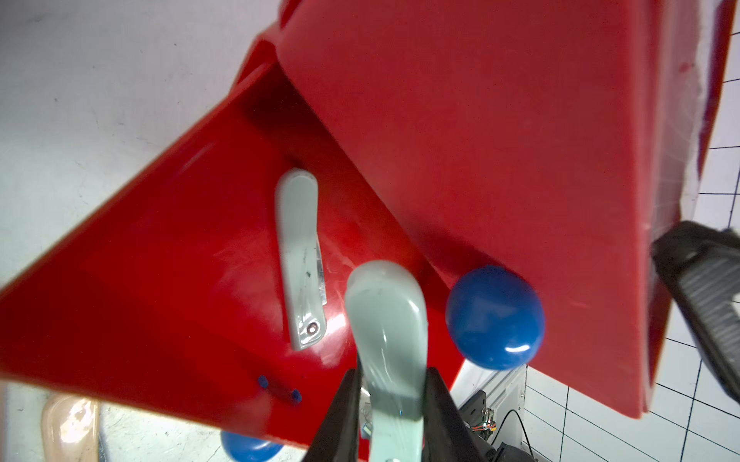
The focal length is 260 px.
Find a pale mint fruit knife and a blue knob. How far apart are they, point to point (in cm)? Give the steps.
Pale mint fruit knife: at (386, 320), depth ≈ 7.9 cm
Blue knob: at (494, 315), depth ≈ 7.2 cm
Gap in the image plane ≈ 3.0 cm
Depth gap = 7.9 − 7.2 = 0.7 cm
Total distance = √(gap in the image plane² + depth gap²) = √(3.0² + 0.7²) = 3.1 cm
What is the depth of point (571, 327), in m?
0.085
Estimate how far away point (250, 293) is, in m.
0.150
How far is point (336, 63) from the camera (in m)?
0.057
